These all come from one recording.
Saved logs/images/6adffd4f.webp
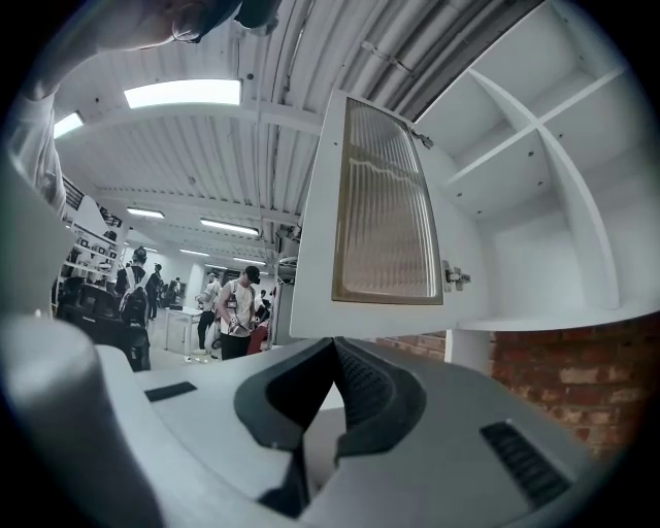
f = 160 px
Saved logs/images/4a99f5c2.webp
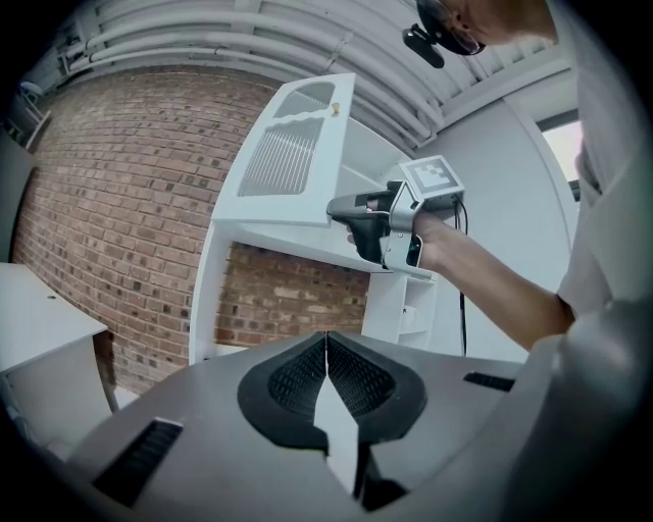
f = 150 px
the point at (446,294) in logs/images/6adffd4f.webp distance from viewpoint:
25.4 centimetres
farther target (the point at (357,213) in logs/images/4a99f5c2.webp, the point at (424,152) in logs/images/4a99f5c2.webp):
The point at (424,152) in logs/images/4a99f5c2.webp
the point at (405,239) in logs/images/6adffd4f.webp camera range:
25.1 centimetres
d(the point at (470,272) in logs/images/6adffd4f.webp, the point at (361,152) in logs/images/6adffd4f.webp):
36.1 centimetres
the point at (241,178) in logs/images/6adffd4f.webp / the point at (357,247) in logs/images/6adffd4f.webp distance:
257.6 centimetres
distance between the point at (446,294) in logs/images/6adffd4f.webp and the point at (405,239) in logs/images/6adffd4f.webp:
13.6 centimetres
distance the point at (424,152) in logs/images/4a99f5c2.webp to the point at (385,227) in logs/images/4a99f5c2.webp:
178.6 centimetres
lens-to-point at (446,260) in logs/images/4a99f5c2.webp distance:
16.7 centimetres
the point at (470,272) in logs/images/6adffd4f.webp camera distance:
29.9 centimetres
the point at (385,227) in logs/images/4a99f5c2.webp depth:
22.1 centimetres
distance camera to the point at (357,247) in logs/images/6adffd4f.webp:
21.6 centimetres
